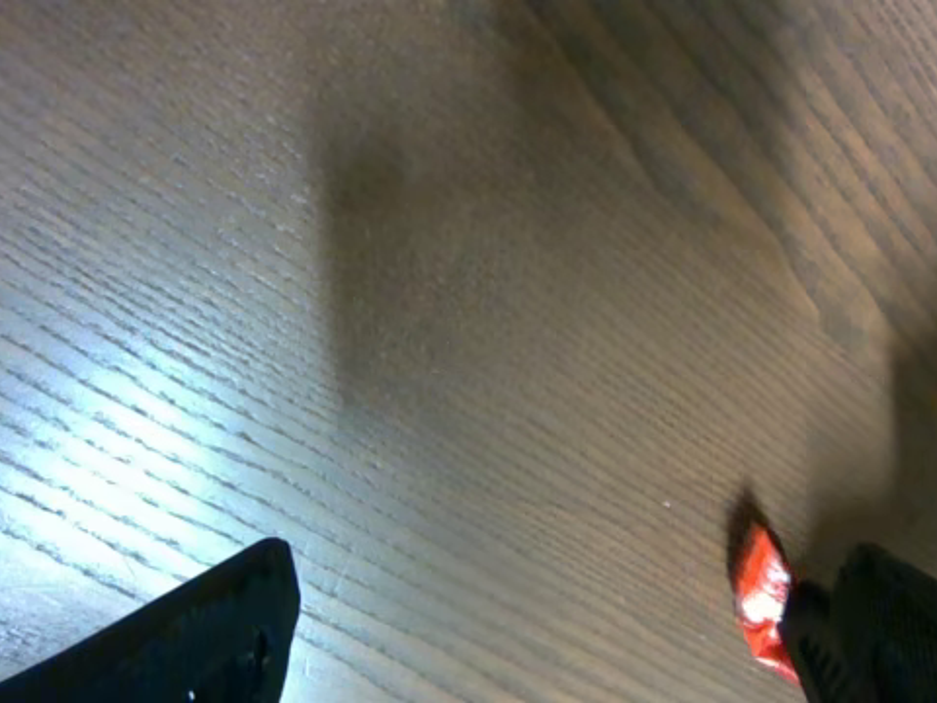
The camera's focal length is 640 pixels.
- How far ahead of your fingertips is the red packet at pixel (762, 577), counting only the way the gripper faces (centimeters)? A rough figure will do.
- ~11cm
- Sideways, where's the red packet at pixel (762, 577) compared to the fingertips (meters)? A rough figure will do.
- right: 0.08m
